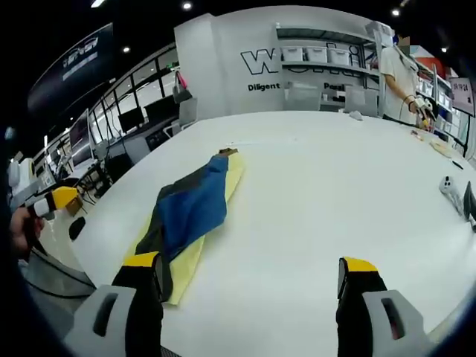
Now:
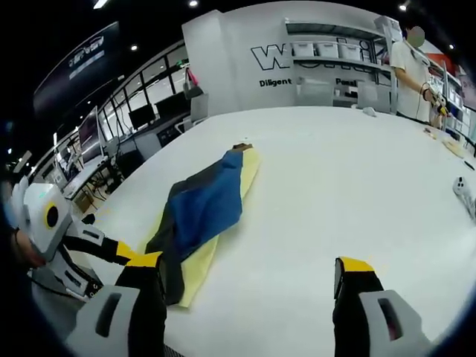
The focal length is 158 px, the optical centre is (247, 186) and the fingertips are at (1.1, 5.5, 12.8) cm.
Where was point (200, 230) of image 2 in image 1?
[187, 232]
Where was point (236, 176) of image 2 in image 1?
[222, 180]
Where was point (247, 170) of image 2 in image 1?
[232, 174]
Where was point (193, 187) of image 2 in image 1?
[180, 191]
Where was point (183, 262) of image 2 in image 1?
[171, 262]
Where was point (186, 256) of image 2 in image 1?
[174, 256]
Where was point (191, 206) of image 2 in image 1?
[179, 209]
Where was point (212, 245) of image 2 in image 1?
[198, 245]
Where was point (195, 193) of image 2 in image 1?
[182, 196]
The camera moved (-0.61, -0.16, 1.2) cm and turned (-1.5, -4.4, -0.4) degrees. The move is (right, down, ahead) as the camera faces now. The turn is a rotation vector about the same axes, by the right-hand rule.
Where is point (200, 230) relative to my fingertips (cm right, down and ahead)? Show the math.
In image 1: (187, 232)
Lens distortion: small
Corrected for the turn = (187, 232) rotated by (1.5, 4.4, 0.4) degrees = (201, 226)
Shift in y = 226 - 230 = -4 px, too small to triangulate
Depth ≈ 21.0 cm
Right of the camera ≈ -6.7 cm
Down from the camera ≈ 6.3 cm
Offset = (right, down, depth) - fingertips = (-6.7, 6.3, 21.0) - (1.1, 5.5, 12.8) = (-7.8, 0.8, 8.2) cm
Between the fingers? no
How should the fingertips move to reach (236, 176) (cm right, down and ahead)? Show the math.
In image 1: (222, 180)
Lens distortion: small
Corrected for the turn = (222, 180) rotated by (1.5, 4.4, 0.4) degrees = (234, 176)
Shift in x = 234 - 236 = -2 px, too small to triangulate
Depth ≈ 30.5 cm
Right of the camera = (x - centre x) * depth / focal length = (236 - 247) * 30.5 / 158 = -2.1 cm
Down from the camera = (y - centre y) * depth / focal length = (176 - 186) * 30.5 / 158 = -1.9 cm
Offset = (right, down, depth) - fingertips = (-2.1, -1.9, 30.5) - (1.1, 5.5, 12.8) = (-3.2, -7.4, 17.7) cm
Between the fingers? no
